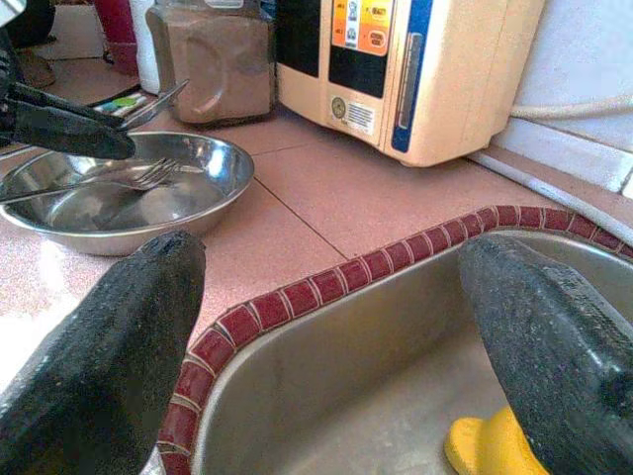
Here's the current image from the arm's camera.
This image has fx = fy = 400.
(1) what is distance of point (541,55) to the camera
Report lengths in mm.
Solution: 370 millimetres.
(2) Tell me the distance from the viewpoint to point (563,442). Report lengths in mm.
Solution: 63 millimetres.
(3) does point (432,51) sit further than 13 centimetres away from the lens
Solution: Yes.
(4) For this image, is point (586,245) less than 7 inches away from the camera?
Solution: No.
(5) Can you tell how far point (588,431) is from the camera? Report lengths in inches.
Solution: 2.3 inches.
